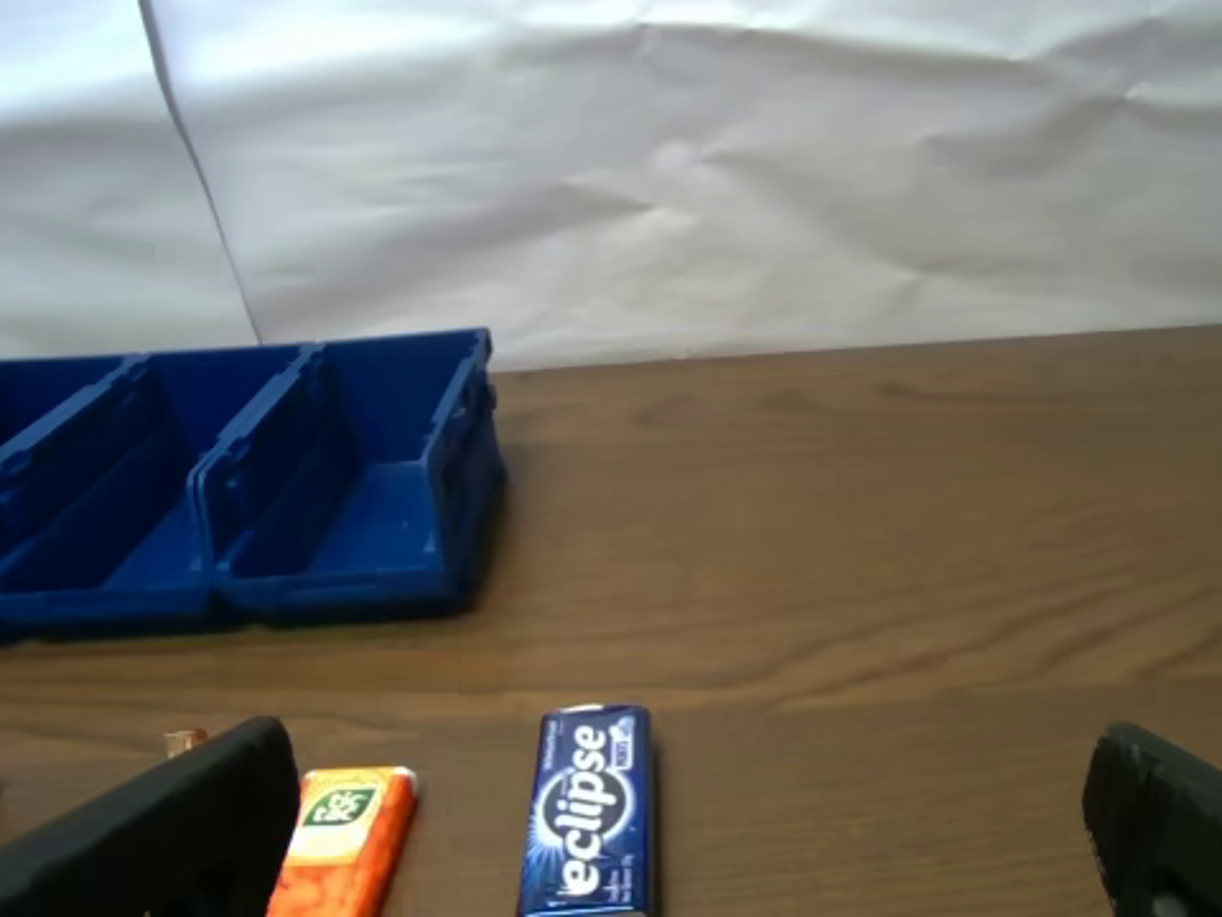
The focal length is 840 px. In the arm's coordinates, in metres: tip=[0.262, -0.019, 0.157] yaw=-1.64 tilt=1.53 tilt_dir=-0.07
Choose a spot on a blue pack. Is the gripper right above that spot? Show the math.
Blue pack: at (589, 816)
Going straight down, the gripper lands: below the picture
Gap right in the picture ≈ -0.045 m
Gap up in the picture ≈ 0.097 m
Picture right, in the arm's axes = (cos(yaw), sin(yaw)) = (cos(-1.64), sin(-1.64)) = (-0.069, -0.998)
Picture up, in the arm's axes = (-sin(yaw), cos(yaw)) = (0.998, -0.069)
Move = gap right × picture right + gap up × picture up = -0.045 × (-0.069, -0.998) + 0.097 × (0.998, -0.069) = (0.100, 0.038) m
Target = tip + move = (0.262, -0.019) + (0.100, 0.038) = (0.362, 0.019) m
Length of the move = √(0.100² + 0.038²) = 0.107 m
Lined up (within 0.02 m)? 0.107 ≥ 0.02, so no
